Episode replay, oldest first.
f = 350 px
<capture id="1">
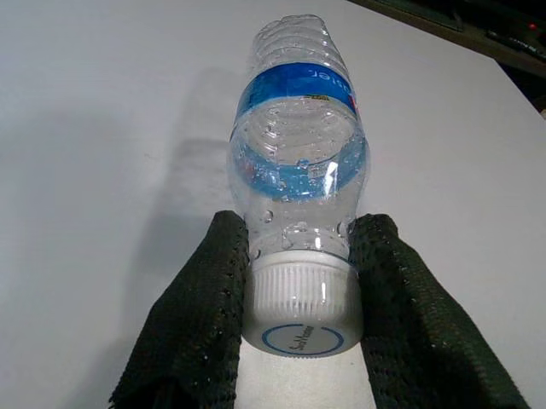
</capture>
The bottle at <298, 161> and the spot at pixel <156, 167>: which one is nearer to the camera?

The bottle at <298, 161>

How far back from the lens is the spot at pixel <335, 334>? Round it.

8 cm

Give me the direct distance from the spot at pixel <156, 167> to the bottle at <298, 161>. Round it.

11 cm

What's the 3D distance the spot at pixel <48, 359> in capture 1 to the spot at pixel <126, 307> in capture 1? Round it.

3 cm

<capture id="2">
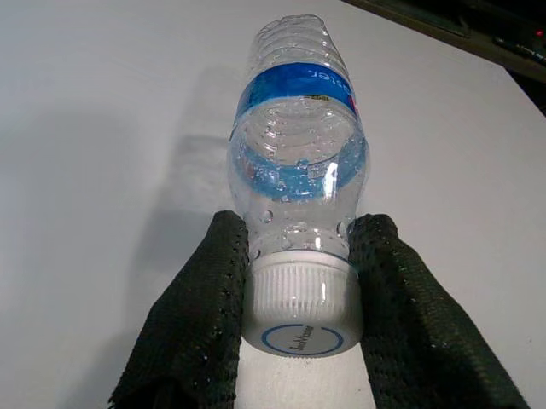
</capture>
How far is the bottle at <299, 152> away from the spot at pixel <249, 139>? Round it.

2 cm

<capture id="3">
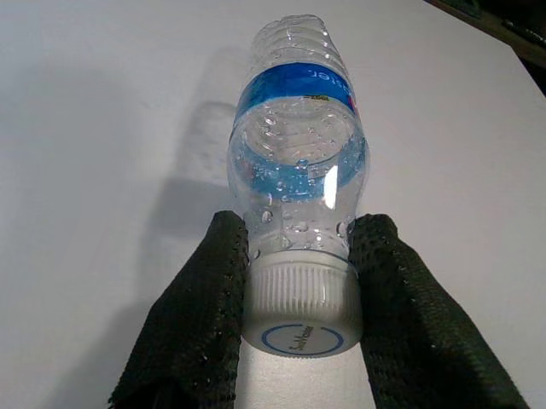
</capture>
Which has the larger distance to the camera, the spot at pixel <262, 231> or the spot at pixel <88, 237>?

The spot at pixel <88, 237>

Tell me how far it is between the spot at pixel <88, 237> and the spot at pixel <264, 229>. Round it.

8 cm

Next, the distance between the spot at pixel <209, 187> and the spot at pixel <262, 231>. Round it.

8 cm

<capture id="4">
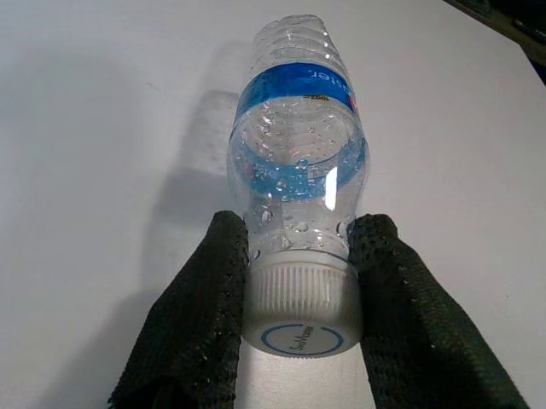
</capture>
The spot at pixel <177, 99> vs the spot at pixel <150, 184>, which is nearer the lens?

The spot at pixel <150, 184>

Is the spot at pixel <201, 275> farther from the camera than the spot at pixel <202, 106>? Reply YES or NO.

NO

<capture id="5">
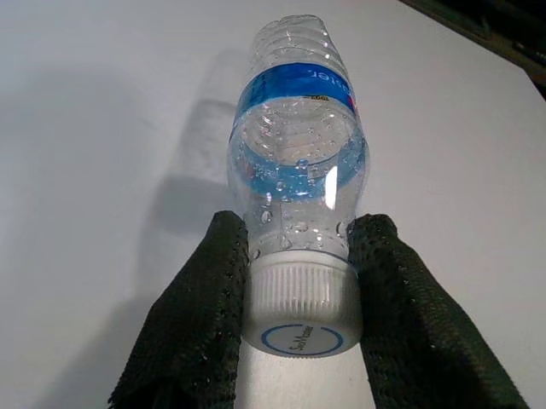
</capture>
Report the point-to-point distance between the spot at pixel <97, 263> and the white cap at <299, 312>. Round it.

9 cm

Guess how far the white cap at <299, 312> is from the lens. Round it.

8 cm

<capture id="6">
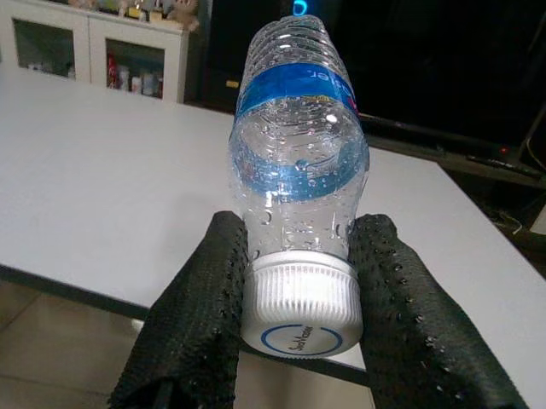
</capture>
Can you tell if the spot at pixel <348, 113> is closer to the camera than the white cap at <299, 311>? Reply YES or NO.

NO

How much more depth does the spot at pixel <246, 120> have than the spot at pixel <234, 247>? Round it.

3 cm

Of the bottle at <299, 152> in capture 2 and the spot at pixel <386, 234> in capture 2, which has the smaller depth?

The spot at pixel <386, 234> in capture 2

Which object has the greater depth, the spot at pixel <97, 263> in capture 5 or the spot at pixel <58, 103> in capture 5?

The spot at pixel <58, 103> in capture 5

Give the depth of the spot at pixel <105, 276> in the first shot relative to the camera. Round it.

15 cm

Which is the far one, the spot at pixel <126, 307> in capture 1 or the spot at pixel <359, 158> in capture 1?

The spot at pixel <126, 307> in capture 1

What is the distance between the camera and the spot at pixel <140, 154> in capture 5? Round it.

17 cm

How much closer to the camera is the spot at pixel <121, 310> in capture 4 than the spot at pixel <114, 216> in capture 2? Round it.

5 cm

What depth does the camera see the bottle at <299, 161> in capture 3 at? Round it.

10 cm

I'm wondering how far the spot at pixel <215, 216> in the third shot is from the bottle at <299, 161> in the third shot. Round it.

3 cm

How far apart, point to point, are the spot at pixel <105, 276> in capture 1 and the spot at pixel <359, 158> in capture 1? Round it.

12 cm

